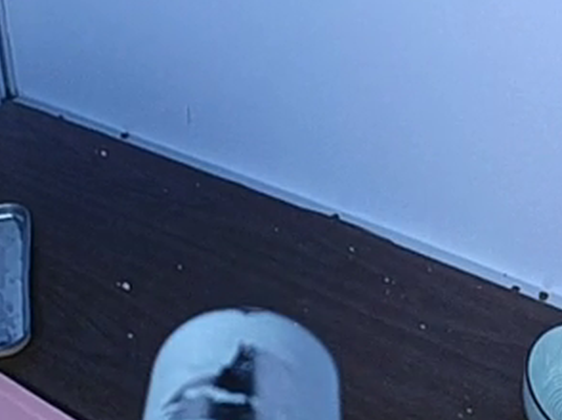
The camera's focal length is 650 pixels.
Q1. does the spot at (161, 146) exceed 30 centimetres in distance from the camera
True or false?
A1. True.

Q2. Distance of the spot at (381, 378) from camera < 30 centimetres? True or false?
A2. False.

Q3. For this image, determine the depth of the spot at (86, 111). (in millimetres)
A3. The spot at (86, 111) sits about 751 millimetres away.

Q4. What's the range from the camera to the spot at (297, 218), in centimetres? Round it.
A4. Estimated at 59 centimetres.

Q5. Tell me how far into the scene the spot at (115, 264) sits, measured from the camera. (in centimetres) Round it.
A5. Approximately 52 centimetres.

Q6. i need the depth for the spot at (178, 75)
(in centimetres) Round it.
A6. It's about 65 centimetres away.

